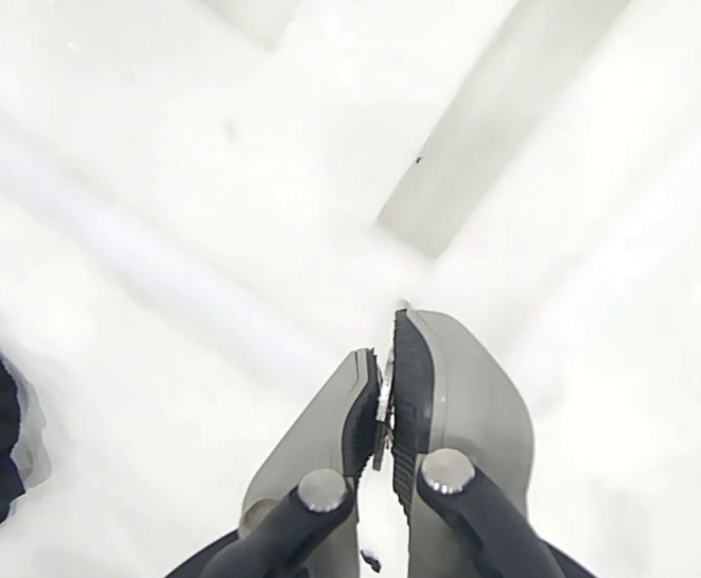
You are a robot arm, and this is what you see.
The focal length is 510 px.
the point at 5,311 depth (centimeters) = 24.4
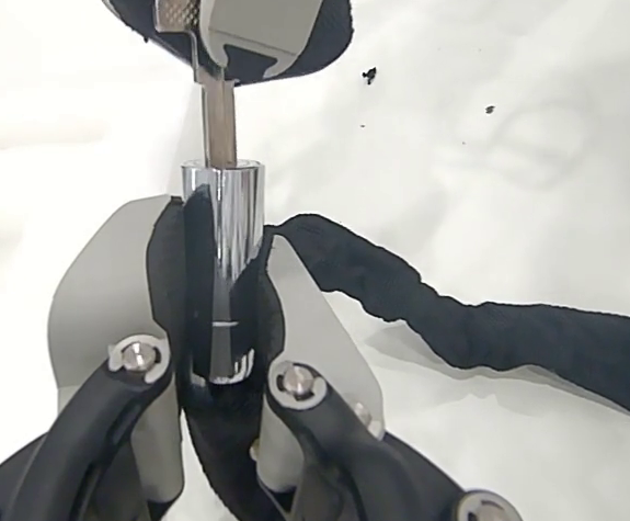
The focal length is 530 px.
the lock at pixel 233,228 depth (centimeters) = 11.3
